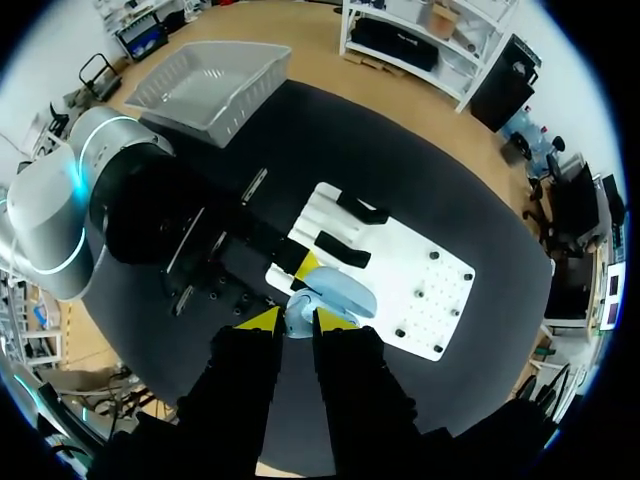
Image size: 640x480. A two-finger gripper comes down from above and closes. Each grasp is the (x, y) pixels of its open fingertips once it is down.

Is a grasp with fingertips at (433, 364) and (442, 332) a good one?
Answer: Yes

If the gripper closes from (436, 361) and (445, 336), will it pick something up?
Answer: Yes

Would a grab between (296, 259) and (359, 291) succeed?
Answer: No

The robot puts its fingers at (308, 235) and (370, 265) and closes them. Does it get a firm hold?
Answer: Yes

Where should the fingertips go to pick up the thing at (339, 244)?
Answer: [[331, 266], [347, 237]]

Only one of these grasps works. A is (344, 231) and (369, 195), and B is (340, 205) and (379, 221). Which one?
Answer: A

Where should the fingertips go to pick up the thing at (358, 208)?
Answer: [[352, 226], [365, 199]]

